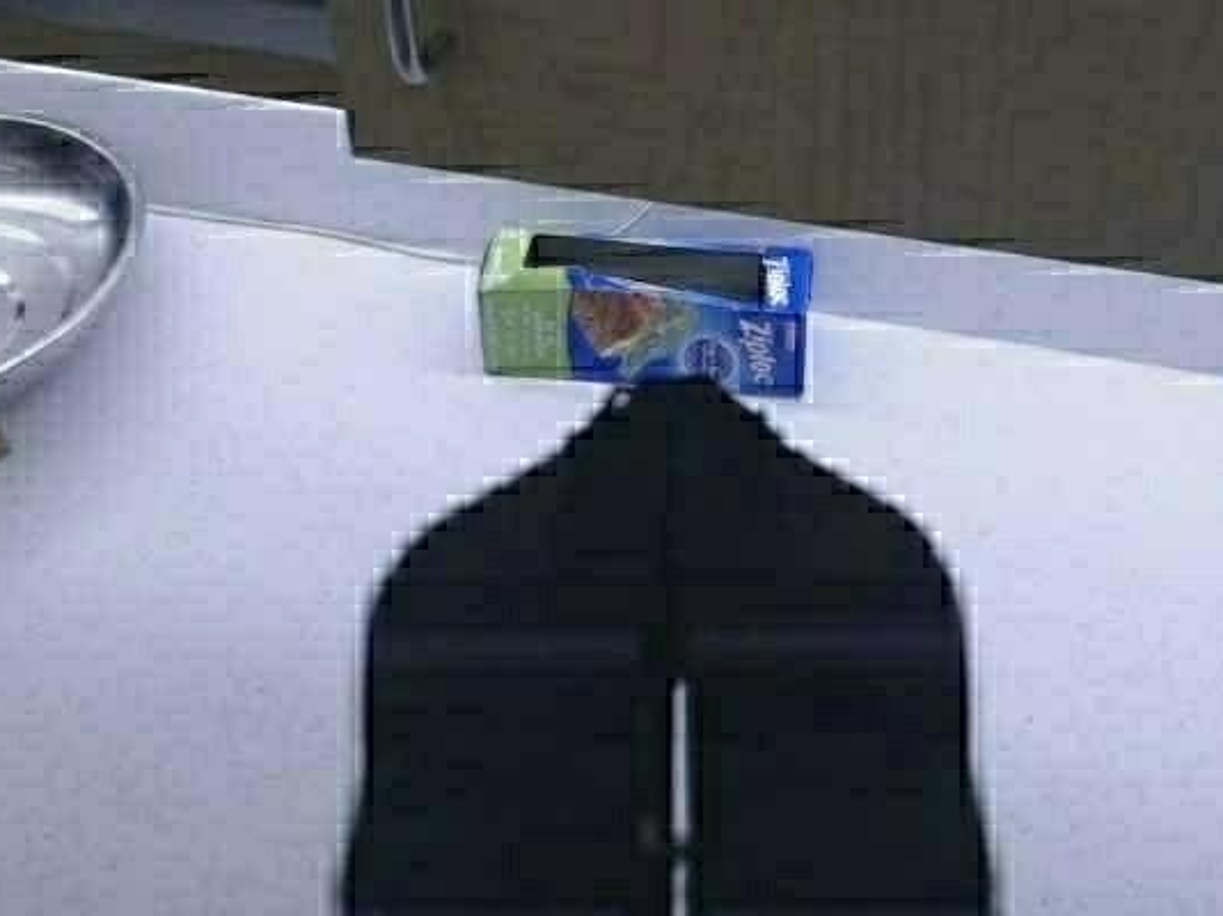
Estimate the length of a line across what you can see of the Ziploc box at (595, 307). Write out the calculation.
Physical span ≈ 16.7 cm
Edges: (478, 299), (805, 322)
Span in the image = sqrt((805 - 478)^2 + (322 - 299)^2) = 328 px
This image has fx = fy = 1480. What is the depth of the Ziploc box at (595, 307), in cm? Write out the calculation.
Distance from the camera = focal length * physical span / span in the image = 1480 * 16.7 / 328 = 75.4 cm
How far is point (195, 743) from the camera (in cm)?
62.4
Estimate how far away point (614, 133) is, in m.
0.41
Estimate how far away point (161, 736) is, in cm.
62.6
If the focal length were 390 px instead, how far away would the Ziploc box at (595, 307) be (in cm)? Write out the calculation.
Distance from the camera = focal length * physical span / span in the image = 390 * 16.7 / 328 = 19.9 cm
